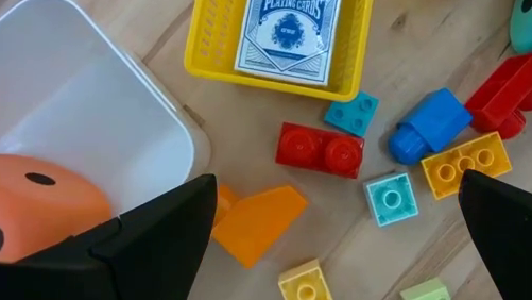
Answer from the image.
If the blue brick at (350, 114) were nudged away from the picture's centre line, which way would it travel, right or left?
Right
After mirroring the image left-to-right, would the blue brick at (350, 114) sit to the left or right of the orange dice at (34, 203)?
Left
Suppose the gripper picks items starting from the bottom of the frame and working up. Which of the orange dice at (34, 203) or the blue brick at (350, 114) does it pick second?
The blue brick
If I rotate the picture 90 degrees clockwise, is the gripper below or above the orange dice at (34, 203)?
Below
